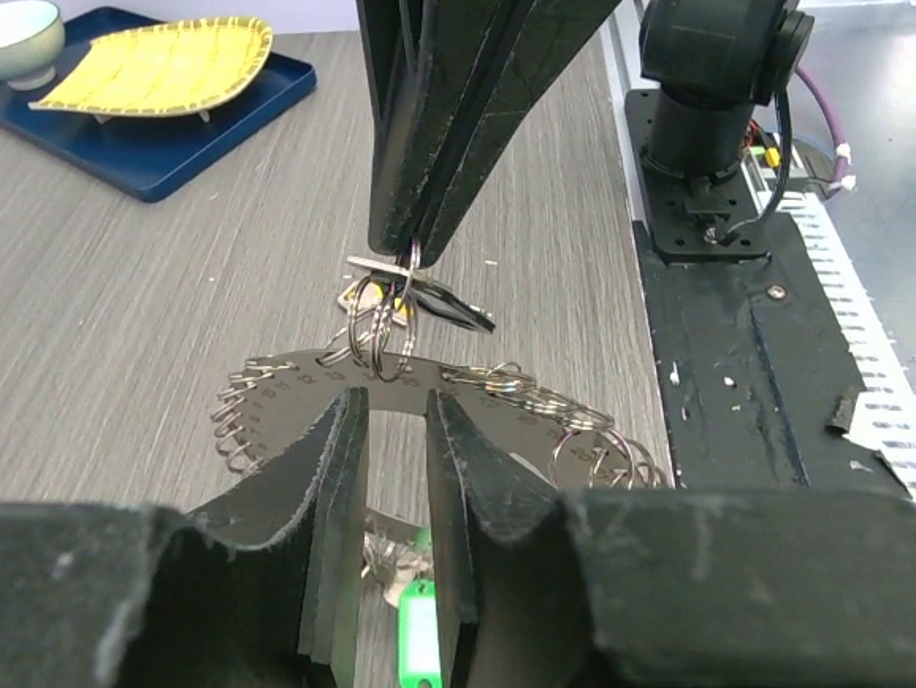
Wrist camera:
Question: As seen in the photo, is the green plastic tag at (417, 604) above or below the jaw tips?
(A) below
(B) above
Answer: (A) below

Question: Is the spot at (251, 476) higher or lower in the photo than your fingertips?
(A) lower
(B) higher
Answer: (A) lower

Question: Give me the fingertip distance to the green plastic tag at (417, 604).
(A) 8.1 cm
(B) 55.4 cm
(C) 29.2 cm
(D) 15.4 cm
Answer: (D) 15.4 cm

